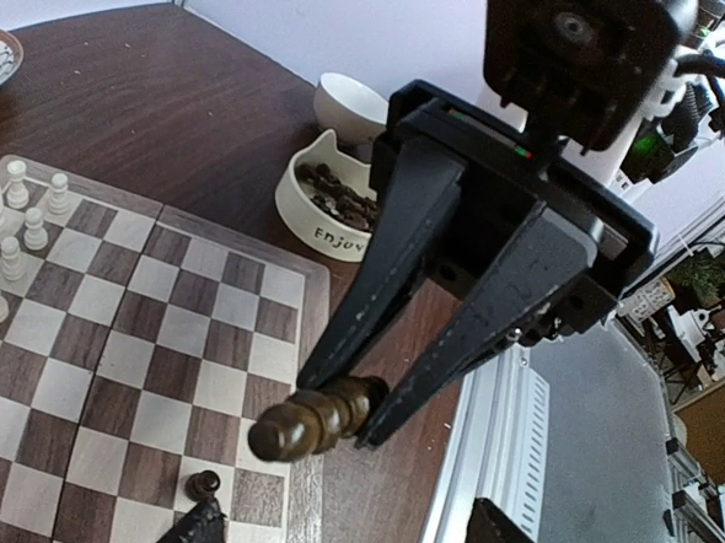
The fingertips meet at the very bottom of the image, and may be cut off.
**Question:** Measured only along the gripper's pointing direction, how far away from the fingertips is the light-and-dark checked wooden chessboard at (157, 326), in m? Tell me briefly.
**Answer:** Around 0.143 meters forward.

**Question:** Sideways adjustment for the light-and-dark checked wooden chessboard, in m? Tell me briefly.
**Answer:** Around 0.114 meters to the left.

